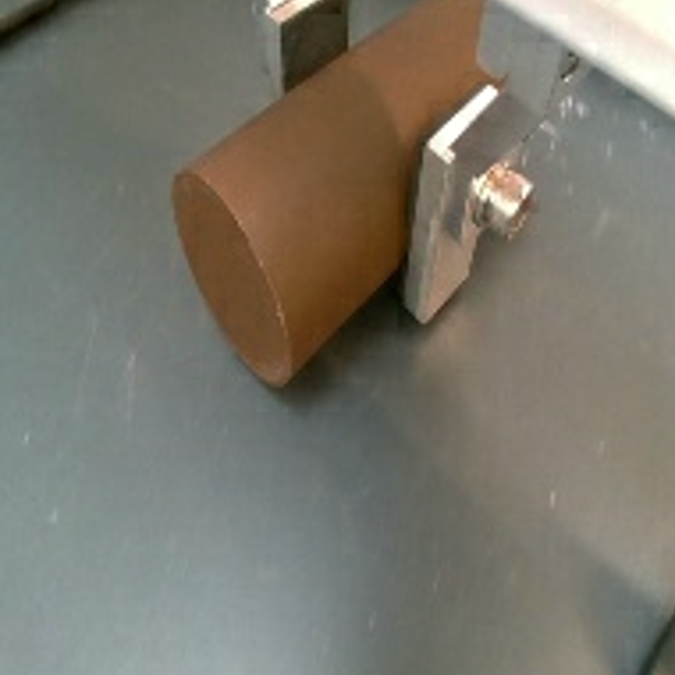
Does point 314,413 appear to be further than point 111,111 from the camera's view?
No

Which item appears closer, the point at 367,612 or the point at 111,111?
the point at 367,612

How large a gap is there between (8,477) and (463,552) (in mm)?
99

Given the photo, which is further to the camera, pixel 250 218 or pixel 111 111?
pixel 111 111

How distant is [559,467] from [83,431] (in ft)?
0.35

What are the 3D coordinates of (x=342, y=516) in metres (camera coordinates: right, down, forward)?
(0.001, 0.028, 0.117)

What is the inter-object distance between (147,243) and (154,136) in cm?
3.9

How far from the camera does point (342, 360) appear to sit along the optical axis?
13.7cm

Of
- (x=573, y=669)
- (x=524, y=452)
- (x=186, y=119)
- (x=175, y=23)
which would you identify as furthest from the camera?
(x=175, y=23)

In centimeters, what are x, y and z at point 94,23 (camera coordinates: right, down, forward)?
(-9.7, -9.4, 21.8)

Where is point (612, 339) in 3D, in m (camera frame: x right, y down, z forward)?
(0.069, 0.000, 0.140)

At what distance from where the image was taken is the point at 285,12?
0.14 metres

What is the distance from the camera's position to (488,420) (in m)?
0.13

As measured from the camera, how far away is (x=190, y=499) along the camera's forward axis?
0.12 m

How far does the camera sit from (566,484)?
12.0cm

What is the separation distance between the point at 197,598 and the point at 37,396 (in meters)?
0.06

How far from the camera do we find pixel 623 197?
0.543ft

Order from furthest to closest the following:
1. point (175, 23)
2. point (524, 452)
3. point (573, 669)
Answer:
1. point (175, 23)
2. point (524, 452)
3. point (573, 669)

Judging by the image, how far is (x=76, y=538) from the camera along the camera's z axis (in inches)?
4.53

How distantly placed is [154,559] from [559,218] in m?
0.13

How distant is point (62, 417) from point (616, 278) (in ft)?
0.47

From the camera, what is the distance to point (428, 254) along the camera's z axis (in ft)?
0.41

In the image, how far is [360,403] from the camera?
131 mm
